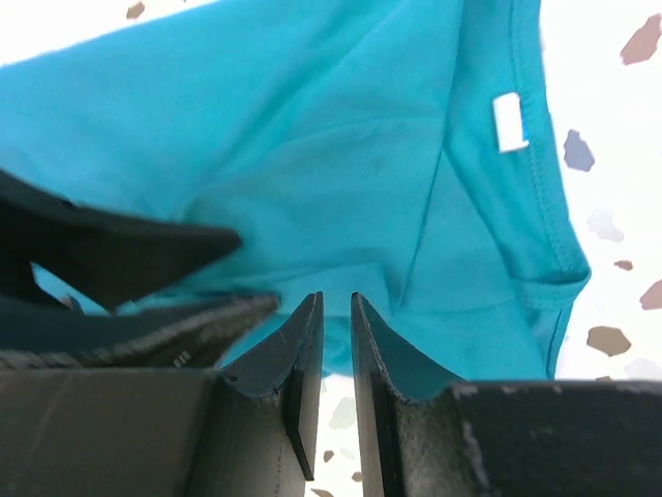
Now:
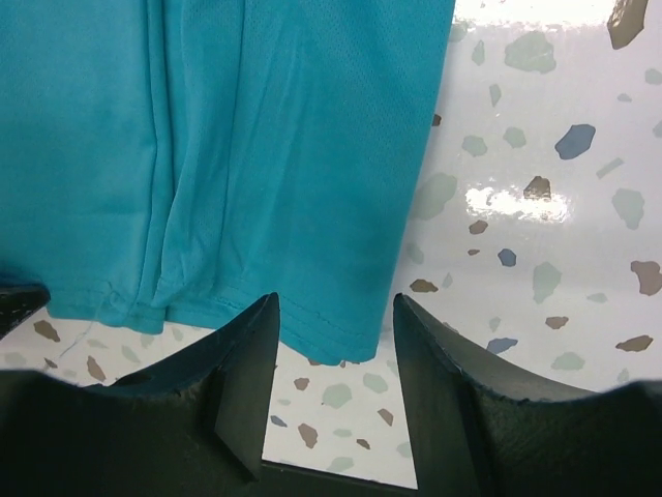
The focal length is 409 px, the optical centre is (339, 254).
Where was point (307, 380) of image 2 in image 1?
out of view
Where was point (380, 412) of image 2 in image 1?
out of view
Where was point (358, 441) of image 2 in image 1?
out of view
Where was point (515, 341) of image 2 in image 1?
out of view
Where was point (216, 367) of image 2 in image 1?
on the gripper
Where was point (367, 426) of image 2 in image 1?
out of view
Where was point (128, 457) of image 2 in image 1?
on the gripper
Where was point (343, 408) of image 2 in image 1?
out of view
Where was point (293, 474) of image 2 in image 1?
out of view
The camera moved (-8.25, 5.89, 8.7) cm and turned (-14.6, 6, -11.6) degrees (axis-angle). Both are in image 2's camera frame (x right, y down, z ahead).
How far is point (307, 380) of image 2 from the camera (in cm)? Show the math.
Match in image 1: out of view, so can't triangulate
Depth by eye ≈ 24.3 cm
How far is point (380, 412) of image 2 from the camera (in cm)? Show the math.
Match in image 1: out of view, so can't triangulate
Depth by eye ≈ 24.2 cm
